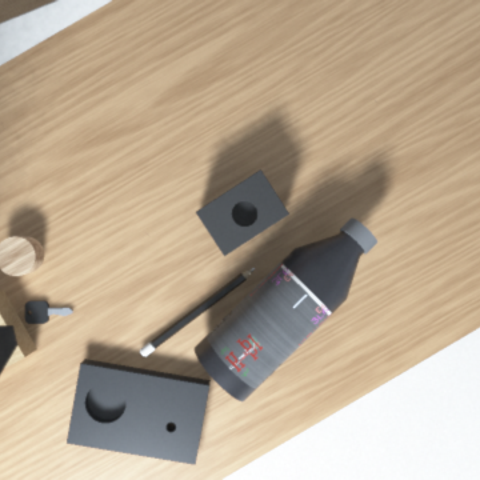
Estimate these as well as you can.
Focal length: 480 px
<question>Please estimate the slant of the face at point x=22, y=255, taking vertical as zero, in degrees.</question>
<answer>90</answer>
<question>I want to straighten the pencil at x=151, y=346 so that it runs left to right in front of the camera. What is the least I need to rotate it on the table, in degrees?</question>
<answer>37</answer>
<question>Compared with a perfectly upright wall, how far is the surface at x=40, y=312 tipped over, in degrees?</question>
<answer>88</answer>
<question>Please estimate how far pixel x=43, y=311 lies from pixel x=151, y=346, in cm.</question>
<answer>10.0</answer>
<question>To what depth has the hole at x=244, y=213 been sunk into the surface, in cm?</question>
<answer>1.1</answer>
